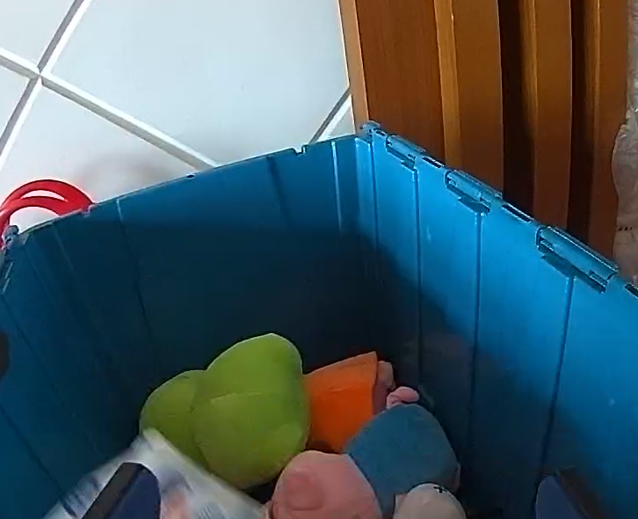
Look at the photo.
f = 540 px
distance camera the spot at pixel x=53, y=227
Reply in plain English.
The estimated depth of the spot at pixel x=53, y=227 from the camera is 516 mm.
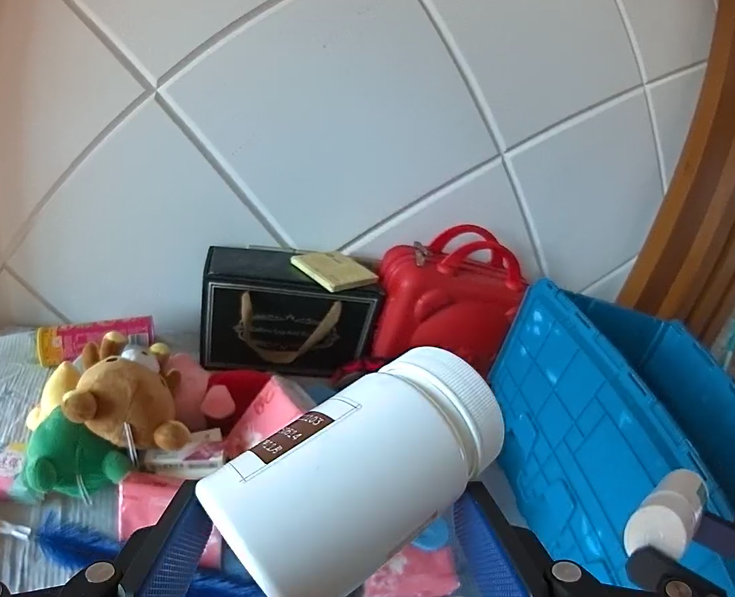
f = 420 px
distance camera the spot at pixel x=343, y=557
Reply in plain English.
The estimated depth of the spot at pixel x=343, y=557 from the camera is 83 mm.
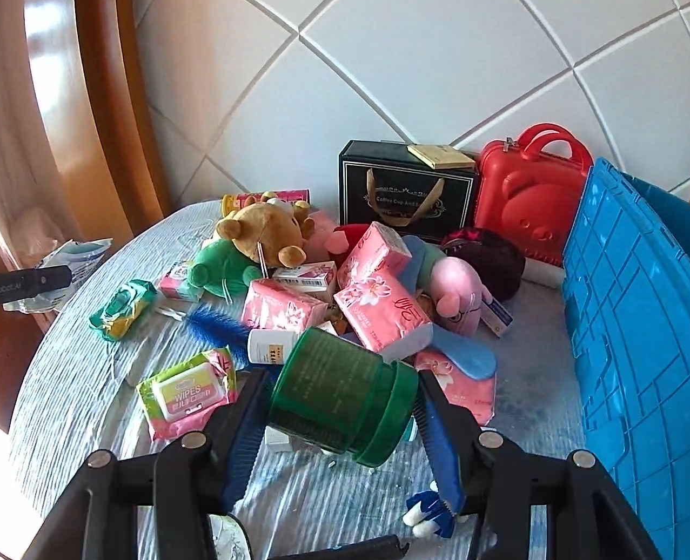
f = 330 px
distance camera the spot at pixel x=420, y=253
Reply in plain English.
The estimated depth of the spot at pixel x=420, y=253 from the camera is 527 mm.
